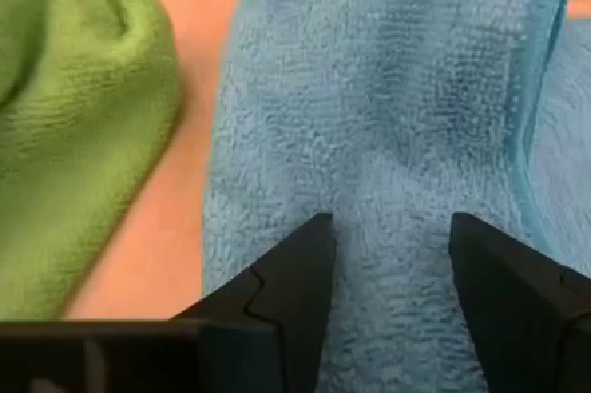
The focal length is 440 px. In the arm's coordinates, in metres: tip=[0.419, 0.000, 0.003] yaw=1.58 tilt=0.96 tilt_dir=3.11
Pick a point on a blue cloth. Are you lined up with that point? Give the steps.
Blue cloth: pixel (375, 153)
Where the gripper would land if it went straight down: (400, 228)
Gap right in the picture ≈ -0.007 m
Gap up in the picture ≈ 0.018 m
Picture right, in the arm's axes = (cos(yaw), sin(yaw)) = (cos(1.58), sin(1.58)) = (-0.009, 1.000)
Picture up, in the arm's axes = (-sin(yaw), cos(yaw)) = (-1.000, -0.009)
Move = gap right · picture right + gap up · picture up = -0.007 · (-0.009, 1.000) + 0.018 · (-1.000, -0.009) = (-0.018, -0.007) m
New position = tip + move = (0.419, 0.000) + (-0.018, -0.007) = (0.401, -0.007) m
Length of the move = √((-0.018)² + (-0.007)²) = 0.019 m
Lined up (within 0.02 m)? 0.019 < 0.02, so yes
